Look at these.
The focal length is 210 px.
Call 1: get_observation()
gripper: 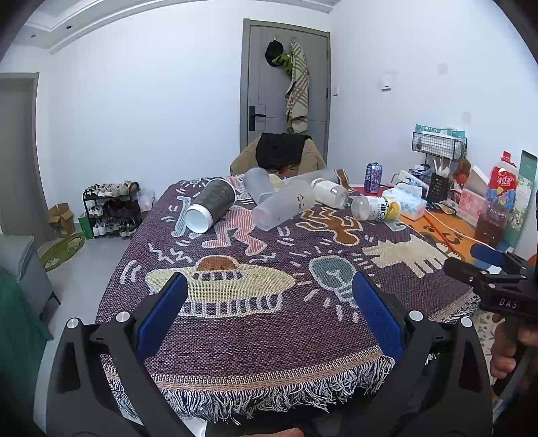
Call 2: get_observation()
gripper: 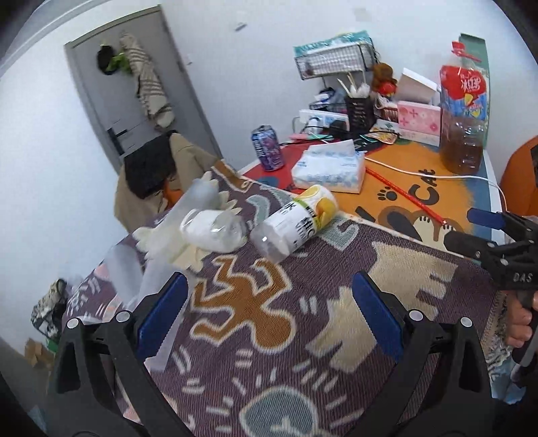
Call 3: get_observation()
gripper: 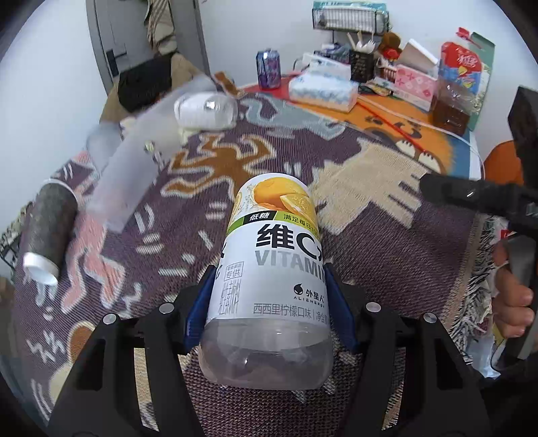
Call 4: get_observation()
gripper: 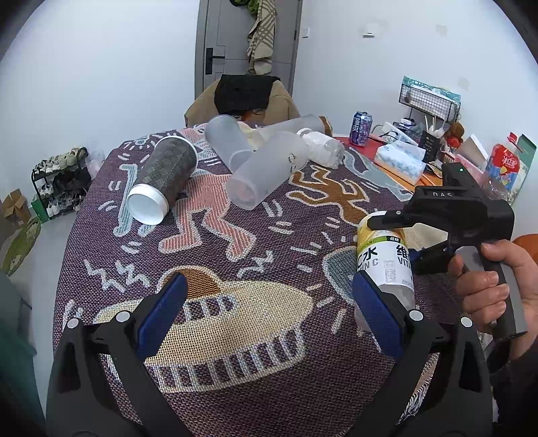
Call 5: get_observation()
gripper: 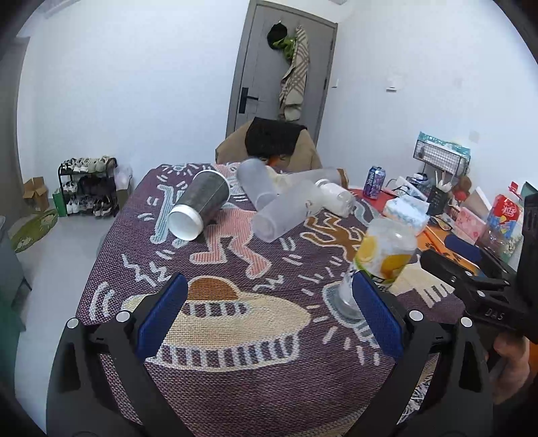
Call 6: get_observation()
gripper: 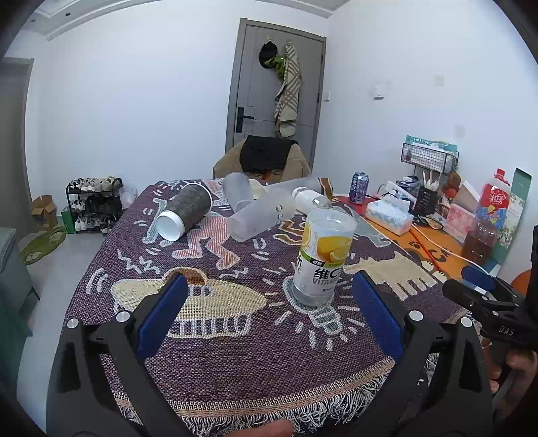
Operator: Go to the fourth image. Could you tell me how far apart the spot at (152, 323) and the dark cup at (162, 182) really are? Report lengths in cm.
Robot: roughly 22.7cm
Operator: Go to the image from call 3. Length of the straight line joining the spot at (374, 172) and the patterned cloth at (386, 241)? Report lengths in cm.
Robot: Close to 10.4cm.
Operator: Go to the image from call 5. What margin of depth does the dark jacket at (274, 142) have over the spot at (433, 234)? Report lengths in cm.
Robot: Just about 55.8cm.
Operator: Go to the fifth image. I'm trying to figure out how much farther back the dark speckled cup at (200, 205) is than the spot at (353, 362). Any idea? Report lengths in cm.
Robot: Estimated 15.0cm.
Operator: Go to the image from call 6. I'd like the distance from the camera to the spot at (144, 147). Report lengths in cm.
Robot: The depth is 157.4cm.
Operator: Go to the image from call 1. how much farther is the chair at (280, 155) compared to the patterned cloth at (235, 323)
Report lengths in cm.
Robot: It's 96.7cm deeper.
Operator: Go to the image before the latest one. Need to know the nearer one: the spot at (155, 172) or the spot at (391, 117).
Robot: The spot at (155, 172), I think.
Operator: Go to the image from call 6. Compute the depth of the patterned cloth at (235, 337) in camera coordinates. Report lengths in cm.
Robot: I'd estimate 21.8cm.
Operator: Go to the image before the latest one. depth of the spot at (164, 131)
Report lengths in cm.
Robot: The depth is 151.8cm.
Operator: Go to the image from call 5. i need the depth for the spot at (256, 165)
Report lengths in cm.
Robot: Maybe 53.1cm.
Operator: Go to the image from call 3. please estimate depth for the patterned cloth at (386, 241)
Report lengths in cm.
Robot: The depth is 17.8cm.
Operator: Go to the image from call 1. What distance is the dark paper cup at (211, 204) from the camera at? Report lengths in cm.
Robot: Its depth is about 43.2cm.
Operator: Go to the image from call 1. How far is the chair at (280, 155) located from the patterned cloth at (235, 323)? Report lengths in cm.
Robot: Around 109.1cm, point to point.
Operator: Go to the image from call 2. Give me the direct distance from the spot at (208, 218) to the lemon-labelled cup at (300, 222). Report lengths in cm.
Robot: Close to 15.4cm.
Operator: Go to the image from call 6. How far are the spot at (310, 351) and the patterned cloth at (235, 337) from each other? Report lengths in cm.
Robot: About 9.3cm apart.
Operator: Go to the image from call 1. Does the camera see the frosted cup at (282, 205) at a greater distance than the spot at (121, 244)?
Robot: nope
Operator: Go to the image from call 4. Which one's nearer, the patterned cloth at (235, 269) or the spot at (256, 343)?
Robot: That would be the spot at (256, 343).
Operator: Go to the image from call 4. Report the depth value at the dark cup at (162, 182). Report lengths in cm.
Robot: Close to 25.2cm.
